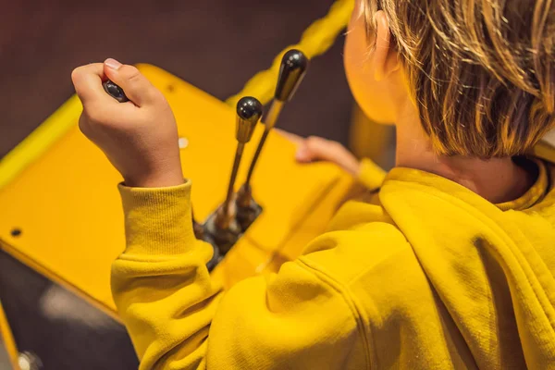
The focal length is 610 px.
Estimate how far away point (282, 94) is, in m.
0.525
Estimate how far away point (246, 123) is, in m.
0.650
